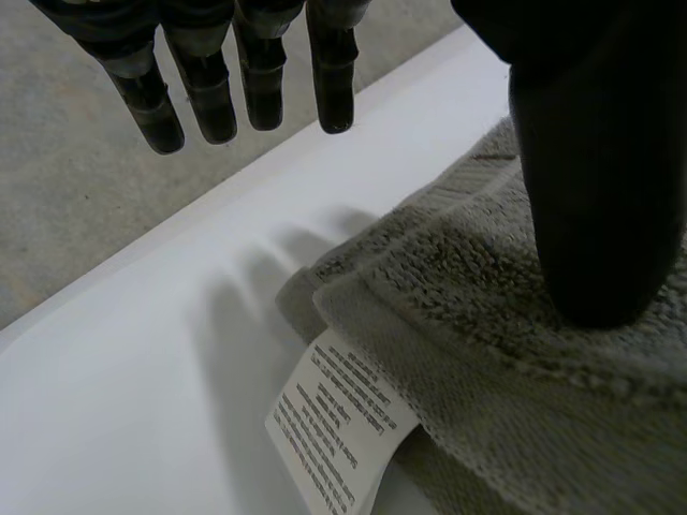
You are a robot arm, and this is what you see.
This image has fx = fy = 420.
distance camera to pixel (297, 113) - 21.4in.
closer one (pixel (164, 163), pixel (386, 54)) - Pixel (164, 163).
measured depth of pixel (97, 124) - 17.7in.
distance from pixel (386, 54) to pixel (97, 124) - 14.8in.
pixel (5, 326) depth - 17.9in.
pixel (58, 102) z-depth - 17.0in.
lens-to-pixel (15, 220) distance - 17.3in.
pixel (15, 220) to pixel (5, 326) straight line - 4.6in.
